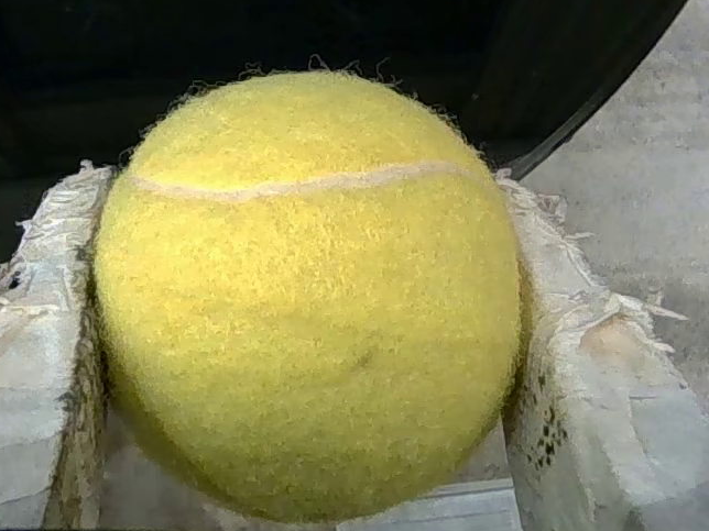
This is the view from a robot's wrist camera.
Of pixel column 487, row 498 and pixel column 682, row 276, the more remote from the camera is pixel column 682, row 276.
Checking pixel column 346, row 1 against pixel column 606, row 218, the farther from the camera turns out to be pixel column 606, row 218.
When pixel column 7, row 225 and pixel column 684, row 242 are compared by camera distance, the farther is pixel column 684, row 242.
The depth of pixel column 683, row 230 is 78.3 cm.
